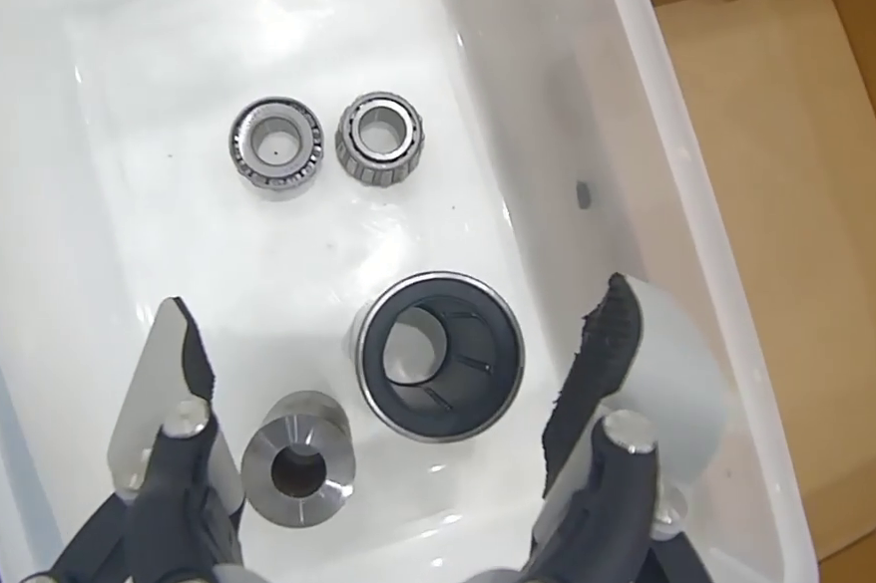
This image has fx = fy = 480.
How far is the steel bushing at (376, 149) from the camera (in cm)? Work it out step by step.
Actual span ≈ 3.8 cm
Opposite edges: (365, 184), (395, 95)
Span in the image = √((395 - 365)² + (184 - 95)²) = 94 px
Depth = focal length × actual span / span in the image = 480 × 3.8 / 94 = 19.4 cm
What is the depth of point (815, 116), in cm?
22.5
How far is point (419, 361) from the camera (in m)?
0.207
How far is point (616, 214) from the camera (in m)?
0.149
